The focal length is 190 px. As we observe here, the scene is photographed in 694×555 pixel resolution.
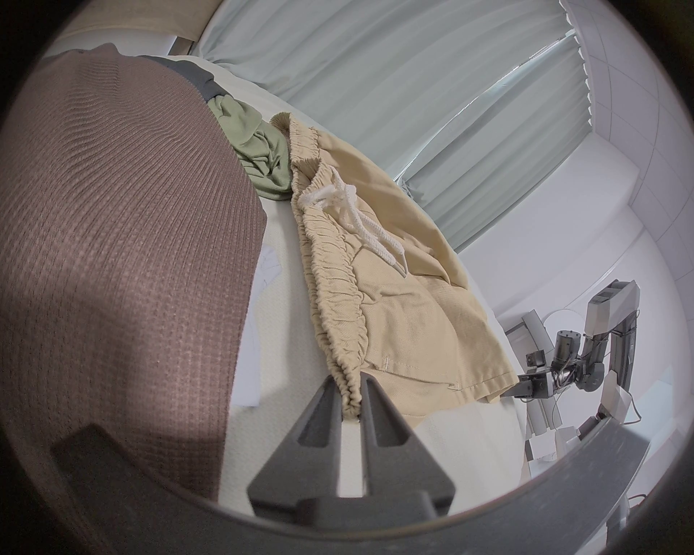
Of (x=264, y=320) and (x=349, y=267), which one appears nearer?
(x=264, y=320)

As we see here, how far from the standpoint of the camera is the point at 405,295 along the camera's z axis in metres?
0.129

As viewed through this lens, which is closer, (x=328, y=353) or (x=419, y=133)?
(x=328, y=353)

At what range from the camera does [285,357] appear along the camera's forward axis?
8.3 centimetres

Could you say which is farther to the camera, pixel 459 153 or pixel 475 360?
pixel 459 153

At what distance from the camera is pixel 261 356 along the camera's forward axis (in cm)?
7.5

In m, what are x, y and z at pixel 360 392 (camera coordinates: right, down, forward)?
(0.006, 0.047, 0.069)

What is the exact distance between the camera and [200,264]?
0.055 m

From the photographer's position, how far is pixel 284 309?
0.319 ft

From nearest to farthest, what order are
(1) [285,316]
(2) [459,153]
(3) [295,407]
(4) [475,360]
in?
(3) [295,407]
(1) [285,316]
(4) [475,360]
(2) [459,153]

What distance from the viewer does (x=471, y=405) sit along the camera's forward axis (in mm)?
162

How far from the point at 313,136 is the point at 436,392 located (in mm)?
247

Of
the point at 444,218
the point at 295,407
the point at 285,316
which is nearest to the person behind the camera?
the point at 295,407

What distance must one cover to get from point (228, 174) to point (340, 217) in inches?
3.15

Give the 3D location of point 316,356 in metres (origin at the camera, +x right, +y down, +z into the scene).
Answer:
(-0.016, 0.042, 0.093)

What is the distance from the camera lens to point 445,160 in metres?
1.125

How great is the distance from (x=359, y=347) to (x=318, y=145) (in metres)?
0.186

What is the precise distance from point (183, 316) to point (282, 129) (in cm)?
23.1

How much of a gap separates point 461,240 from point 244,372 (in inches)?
91.75

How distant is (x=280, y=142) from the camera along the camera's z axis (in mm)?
141

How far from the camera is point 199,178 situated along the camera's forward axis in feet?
0.216

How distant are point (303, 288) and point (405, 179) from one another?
56.26 inches

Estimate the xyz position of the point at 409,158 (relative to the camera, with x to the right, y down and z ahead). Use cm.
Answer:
(43.1, -81.6, 111.6)
